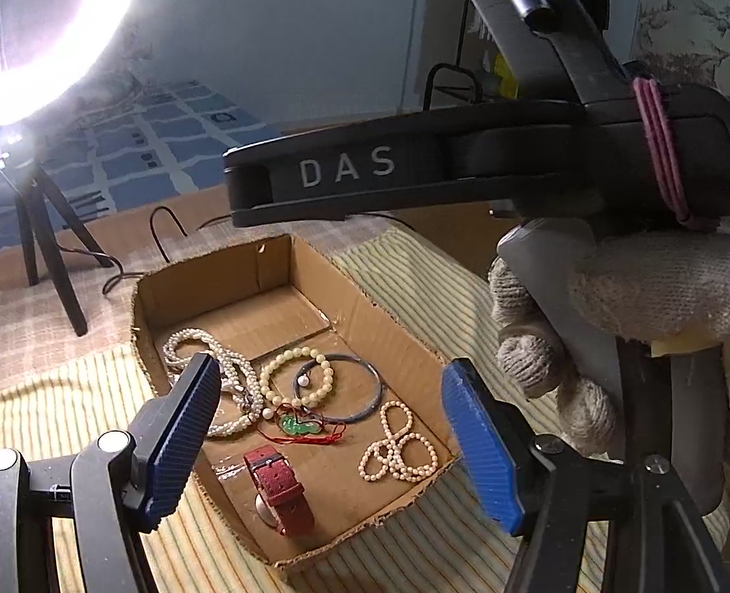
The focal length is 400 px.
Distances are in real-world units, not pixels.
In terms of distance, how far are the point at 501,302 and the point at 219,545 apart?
0.230 meters

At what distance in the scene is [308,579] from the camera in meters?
0.210

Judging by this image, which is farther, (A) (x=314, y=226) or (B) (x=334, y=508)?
(A) (x=314, y=226)

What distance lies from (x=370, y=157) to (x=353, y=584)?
0.253 metres

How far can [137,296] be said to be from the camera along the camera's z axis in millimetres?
304

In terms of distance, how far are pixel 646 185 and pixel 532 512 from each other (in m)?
0.069

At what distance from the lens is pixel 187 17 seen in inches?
46.42

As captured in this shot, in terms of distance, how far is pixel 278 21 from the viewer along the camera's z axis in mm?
1413

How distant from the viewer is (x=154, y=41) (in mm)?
1160

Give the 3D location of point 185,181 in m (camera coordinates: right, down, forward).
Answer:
(-0.302, -0.192, 0.616)

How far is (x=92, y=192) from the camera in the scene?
568 mm

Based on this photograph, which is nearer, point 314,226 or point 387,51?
point 314,226

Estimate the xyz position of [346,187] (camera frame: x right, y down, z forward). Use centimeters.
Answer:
(-0.4, -2.2, 8.0)

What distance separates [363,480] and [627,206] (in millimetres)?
251

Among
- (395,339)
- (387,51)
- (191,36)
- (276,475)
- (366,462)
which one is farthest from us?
(387,51)

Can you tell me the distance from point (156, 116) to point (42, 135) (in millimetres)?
336

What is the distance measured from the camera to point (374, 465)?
27.4 centimetres

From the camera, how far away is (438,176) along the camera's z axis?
7.7cm

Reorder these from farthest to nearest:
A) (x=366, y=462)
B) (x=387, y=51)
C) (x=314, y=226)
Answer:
(x=387, y=51), (x=314, y=226), (x=366, y=462)

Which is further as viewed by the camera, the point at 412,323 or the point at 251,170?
the point at 412,323

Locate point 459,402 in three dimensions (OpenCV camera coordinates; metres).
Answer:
(0.027, 0.031, 0.111)

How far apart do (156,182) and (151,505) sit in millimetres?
673

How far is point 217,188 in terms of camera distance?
0.575 m
